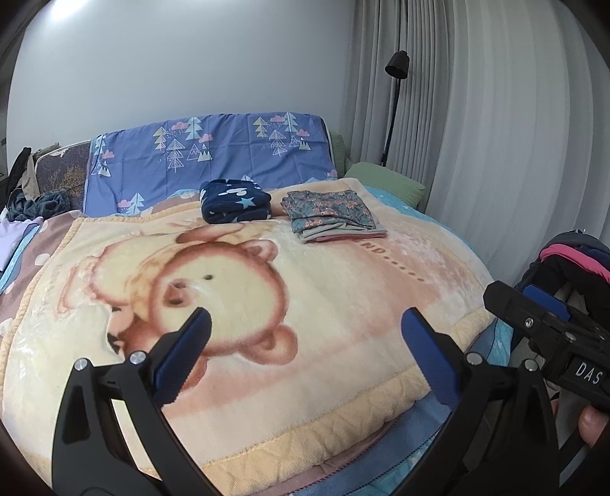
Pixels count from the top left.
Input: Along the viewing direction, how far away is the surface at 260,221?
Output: Somewhere near 0.662 m.
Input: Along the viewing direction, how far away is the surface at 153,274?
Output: Somewhere near 0.393 m.
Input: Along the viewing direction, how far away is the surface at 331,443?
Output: Somewhere near 0.182 m.
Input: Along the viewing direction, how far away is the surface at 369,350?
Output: Somewhere near 0.304 m.
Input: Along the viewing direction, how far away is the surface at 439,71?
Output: Somewhere near 0.845 m.
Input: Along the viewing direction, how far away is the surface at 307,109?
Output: Somewhere near 1.507 m.
